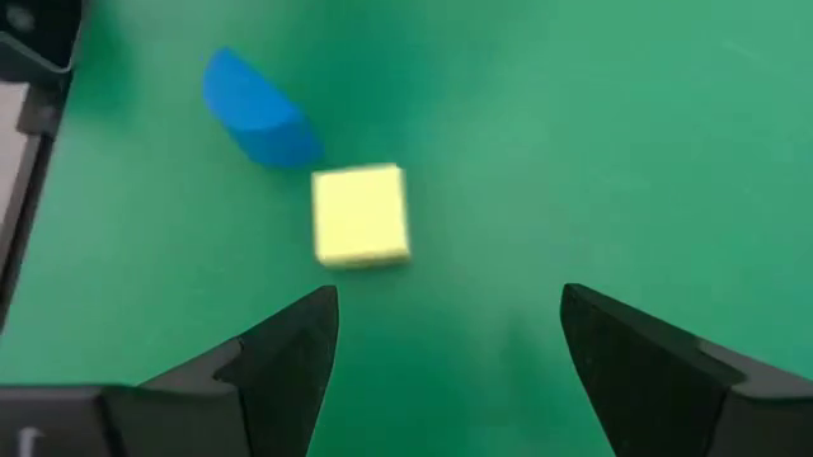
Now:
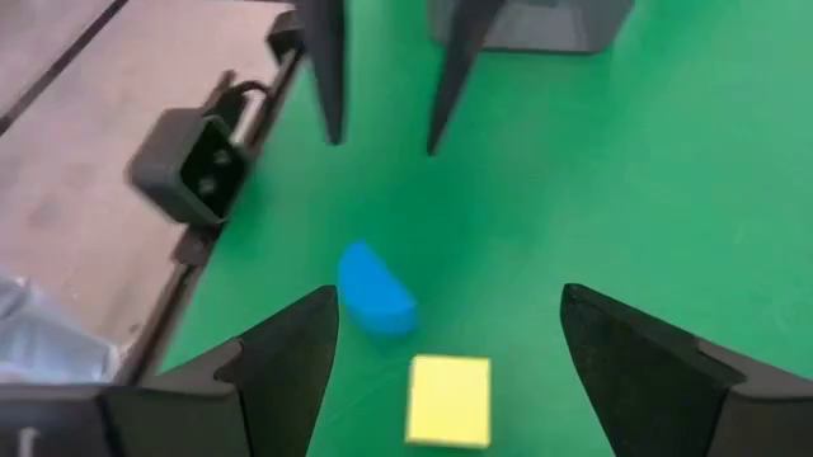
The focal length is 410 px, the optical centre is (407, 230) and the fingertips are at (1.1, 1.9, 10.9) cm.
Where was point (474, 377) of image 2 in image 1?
[385, 186]
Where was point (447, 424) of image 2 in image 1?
[361, 236]
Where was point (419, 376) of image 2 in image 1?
[323, 194]
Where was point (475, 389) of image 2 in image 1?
[387, 198]
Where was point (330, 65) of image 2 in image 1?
out of view
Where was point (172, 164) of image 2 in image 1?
out of view
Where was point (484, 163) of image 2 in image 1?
out of view
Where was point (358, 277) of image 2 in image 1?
[230, 92]
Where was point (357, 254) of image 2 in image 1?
[224, 66]
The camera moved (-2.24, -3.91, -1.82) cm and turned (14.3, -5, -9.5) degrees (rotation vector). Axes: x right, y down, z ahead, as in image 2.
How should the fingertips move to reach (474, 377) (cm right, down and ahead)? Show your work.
Match in image 1: (385, 186)
Lens distortion: small
Without the rotation = (385, 186) rotated by (-14.3, 5, 9.5) degrees = (420, 288)
Parallax in y = 288 - 377 = -89 px
Pixels from centre = 288 - 230 = 58 px
Depth = (focal length × move down - pixels from centre × move ahead) / parallax = (410 × (-3.91) - 58 × (-1.82)) / (-89) = (-1603.1 - (-105.56)) / (-89) = -1497.54 / (-89) = 16.8 cm
Right of the camera = (x - centre x) × depth / focal length = (474 - 407) × 16.8 / 410 = 2.7 cm
Down from the camera = (y - centre y) × depth / focal length = (377 - 230) × 16.8 / 410 = 6.0 cm
Offset = (right, down, depth) - fingertips = (2.7, 6.0, 16.8) - (1.1, 1.9, 10.9) = (1.6, 4.1, 5.9) cm
Between the fingers? no
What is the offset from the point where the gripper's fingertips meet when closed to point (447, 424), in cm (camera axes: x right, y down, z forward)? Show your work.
Match in image 1: (361, 236)
Lens distortion: small
Without the rotation = (361, 236) rotated by (-14.3, 5, 9.5) degrees = (387, 335)
Parallax in y = 335 - 424 = -89 px
Pixels from centre = 335 - 230 = 105 px
Depth = (focal length × move down - pixels from centre × move ahead) / parallax = (410 × (-3.91) - 105 × (-1.82)) / (-89) = (-1603.1 - (-191.1)) / (-89) = -1412 / (-89) = 15.9 cm
Right of the camera = (x - centre x) × depth / focal length = (447 - 407) × 15.9 / 410 = 1.6 cm
Down from the camera = (y - centre y) × depth / focal length = (424 - 230) × 15.9 / 410 = 7.5 cm
Offset = (right, down, depth) - fingertips = (1.6, 7.5, 15.9) - (1.1, 1.9, 10.9) = (0.5, 5.6, 5.0) cm
Between the fingers? no
